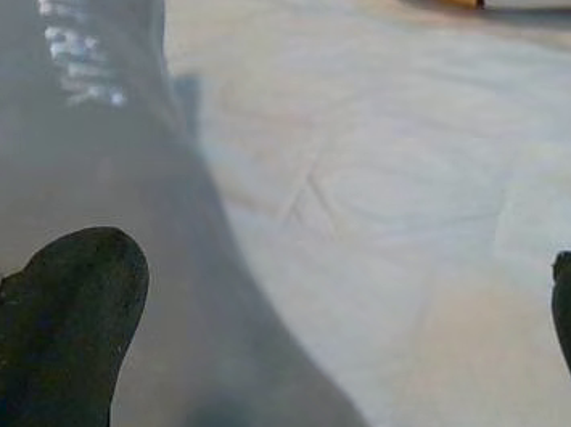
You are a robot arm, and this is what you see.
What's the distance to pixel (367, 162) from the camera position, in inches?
Close to 16 inches.
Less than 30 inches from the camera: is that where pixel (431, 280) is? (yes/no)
Yes
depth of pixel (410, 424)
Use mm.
Around 300 millimeters.
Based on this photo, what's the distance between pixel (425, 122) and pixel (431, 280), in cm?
Around 12 centimeters, point to point.
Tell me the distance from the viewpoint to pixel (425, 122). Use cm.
Its depth is about 42 centimeters.
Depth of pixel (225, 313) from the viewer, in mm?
Its depth is about 195 millimeters.
